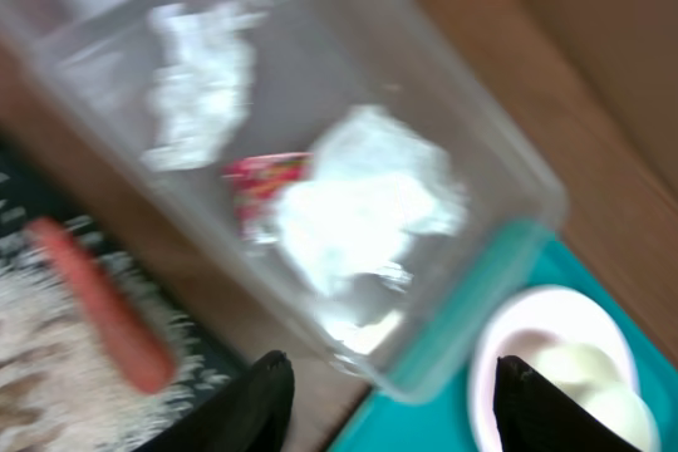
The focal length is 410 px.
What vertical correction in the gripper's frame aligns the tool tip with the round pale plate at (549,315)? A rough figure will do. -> The up/down offset of the round pale plate at (549,315) from the tool axis, in the gripper's frame, is 17 centimeters down.
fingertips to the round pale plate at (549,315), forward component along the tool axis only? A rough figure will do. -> The forward offset of the round pale plate at (549,315) from the gripper's fingertips along the tool axis is 23 centimeters.
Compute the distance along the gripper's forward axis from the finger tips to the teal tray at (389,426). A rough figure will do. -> The remaining forward travel before the fingers are even with the teal tray at (389,426) is 15 centimeters.
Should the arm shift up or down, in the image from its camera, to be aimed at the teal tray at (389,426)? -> For the fingers to point right at the teal tray at (389,426), the wrist-cam view says move down.
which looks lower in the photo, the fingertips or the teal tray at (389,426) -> In the photo, the teal tray at (389,426) appears lower than the fingertips.
